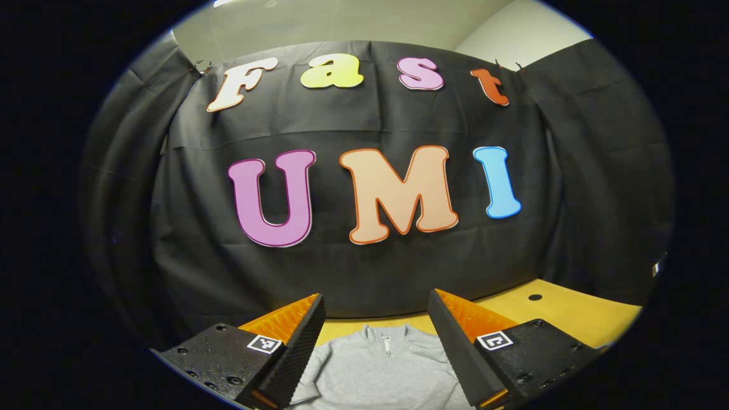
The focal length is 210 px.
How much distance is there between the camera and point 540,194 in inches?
22.73

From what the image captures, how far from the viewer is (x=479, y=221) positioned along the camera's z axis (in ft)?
1.927

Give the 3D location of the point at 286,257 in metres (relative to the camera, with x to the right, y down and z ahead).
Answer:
(-0.244, 0.184, 0.574)

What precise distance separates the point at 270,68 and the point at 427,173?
2.650 feet

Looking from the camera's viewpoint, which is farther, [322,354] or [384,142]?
[384,142]

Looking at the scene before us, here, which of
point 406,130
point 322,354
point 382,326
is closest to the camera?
point 322,354

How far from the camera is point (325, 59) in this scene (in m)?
0.617

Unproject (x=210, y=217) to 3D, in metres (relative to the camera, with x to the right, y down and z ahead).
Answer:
(-0.522, 0.049, 0.541)

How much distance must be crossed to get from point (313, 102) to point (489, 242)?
80.1cm

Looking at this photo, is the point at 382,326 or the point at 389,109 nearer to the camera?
the point at 382,326

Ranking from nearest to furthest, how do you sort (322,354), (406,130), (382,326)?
(322,354), (382,326), (406,130)

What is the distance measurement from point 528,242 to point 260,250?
3.171ft

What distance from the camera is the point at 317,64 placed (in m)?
0.612

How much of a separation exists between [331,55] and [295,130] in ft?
1.469

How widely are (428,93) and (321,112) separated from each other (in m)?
0.411

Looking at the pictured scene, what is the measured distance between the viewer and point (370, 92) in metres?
0.616

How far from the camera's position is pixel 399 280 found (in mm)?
586

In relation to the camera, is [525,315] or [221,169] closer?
[525,315]

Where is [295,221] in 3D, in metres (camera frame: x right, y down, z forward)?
(-0.203, 0.056, 0.568)

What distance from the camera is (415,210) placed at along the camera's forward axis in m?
0.594

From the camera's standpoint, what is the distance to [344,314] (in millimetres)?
591

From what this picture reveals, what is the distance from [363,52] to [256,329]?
0.988 meters

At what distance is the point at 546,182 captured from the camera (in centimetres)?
57.0
